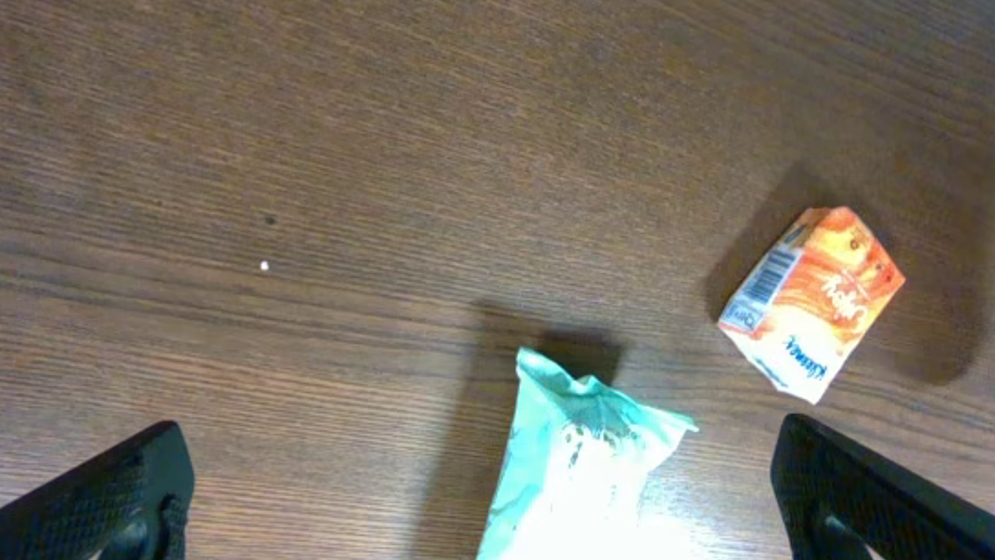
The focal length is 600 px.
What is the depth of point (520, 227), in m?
0.24
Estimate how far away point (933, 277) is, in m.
0.31
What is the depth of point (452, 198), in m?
0.23
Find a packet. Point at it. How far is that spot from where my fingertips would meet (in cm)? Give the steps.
Where the fingertips would meet: pixel (480, 453), depth ≈ 9.5 cm
Packet: pixel (811, 297), depth ≈ 25.7 cm
Ahead = object depth - fingertip depth = 25.7 - 9.5 = 16.2 cm
Right of the fingertips ≈ 14.2 cm
Down from the fingertips ≈ -1.0 cm
Straight-line distance = sqrt(ahead^2 + right^2 + down^2) = sqrt(16.2^2 + 14.2^2 + (-1.0)^2) = 21.6 cm
